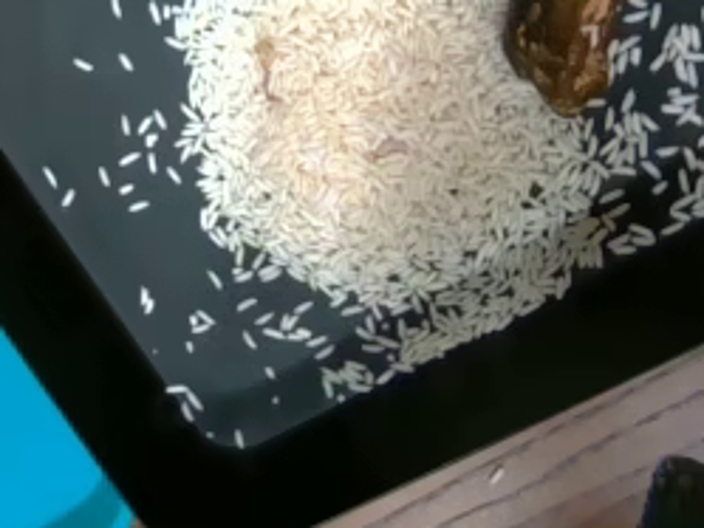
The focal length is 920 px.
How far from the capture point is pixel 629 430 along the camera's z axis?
0.946 feet

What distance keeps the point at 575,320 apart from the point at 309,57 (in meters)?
0.103

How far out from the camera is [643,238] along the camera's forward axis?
0.871 ft

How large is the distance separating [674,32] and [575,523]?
0.486 ft

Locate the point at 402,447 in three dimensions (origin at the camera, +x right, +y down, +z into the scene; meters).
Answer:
(0.013, 0.050, 0.267)

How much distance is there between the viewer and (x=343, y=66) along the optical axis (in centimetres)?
24.9

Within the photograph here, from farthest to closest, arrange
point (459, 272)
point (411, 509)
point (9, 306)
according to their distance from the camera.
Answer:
point (411, 509)
point (459, 272)
point (9, 306)

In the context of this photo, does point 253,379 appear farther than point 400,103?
Yes

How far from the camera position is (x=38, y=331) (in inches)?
9.92

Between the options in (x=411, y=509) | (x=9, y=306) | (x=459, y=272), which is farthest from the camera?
(x=411, y=509)

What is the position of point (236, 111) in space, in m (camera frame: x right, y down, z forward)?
(-0.033, -0.043, 0.255)

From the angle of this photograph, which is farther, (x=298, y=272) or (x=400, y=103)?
(x=298, y=272)

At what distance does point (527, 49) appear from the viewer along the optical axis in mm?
229

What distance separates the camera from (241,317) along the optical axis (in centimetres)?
27.9

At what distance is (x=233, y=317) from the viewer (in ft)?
0.914

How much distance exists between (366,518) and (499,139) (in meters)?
0.128

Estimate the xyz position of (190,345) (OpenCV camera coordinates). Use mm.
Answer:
(-50, 25, 283)

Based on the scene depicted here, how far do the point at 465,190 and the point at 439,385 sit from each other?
5.8 centimetres

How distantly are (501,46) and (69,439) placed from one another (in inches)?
7.07

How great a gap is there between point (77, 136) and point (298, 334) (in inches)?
3.48

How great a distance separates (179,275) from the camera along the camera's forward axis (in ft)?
0.900

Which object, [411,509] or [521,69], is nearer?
[521,69]

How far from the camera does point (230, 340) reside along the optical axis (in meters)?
0.282
